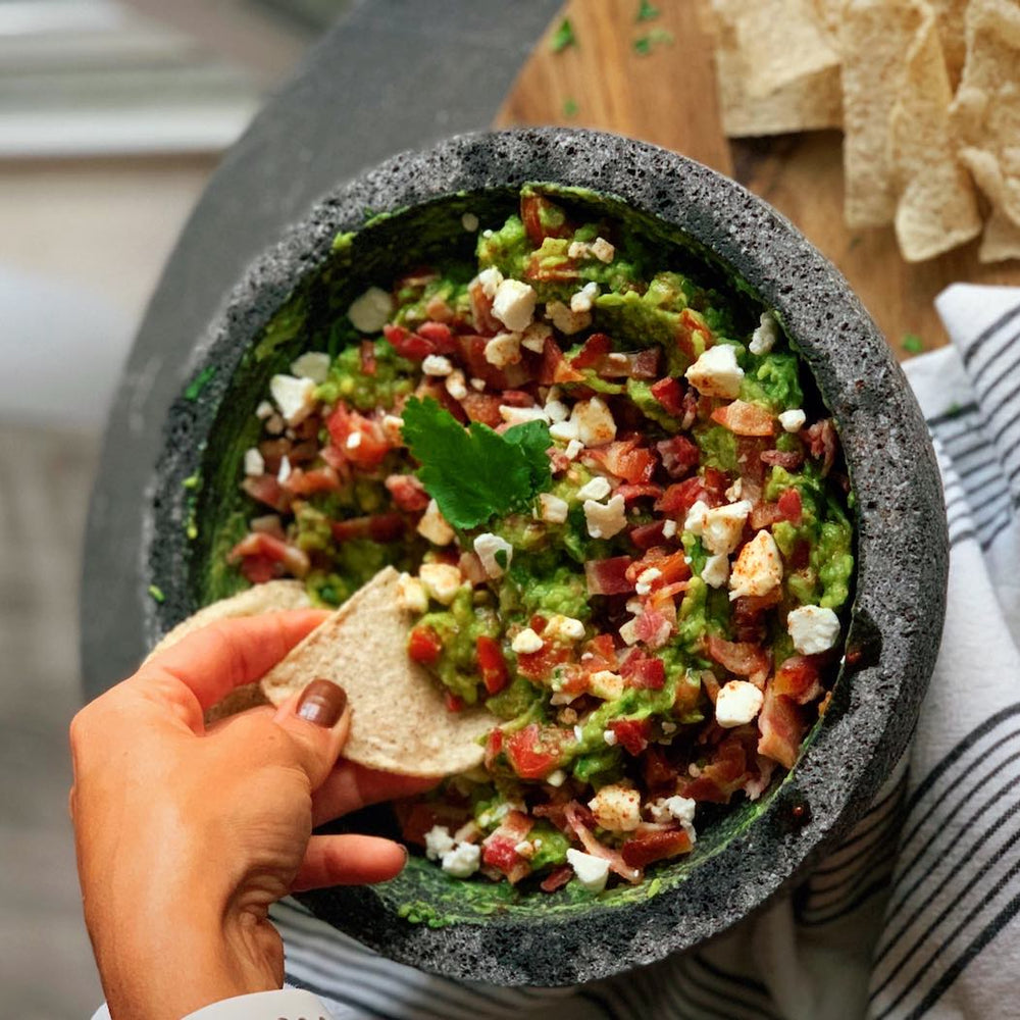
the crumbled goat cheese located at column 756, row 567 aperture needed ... 0.016 meters.
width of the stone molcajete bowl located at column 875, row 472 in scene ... 0.200 meters.
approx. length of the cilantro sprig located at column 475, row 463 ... 0.038 meters.
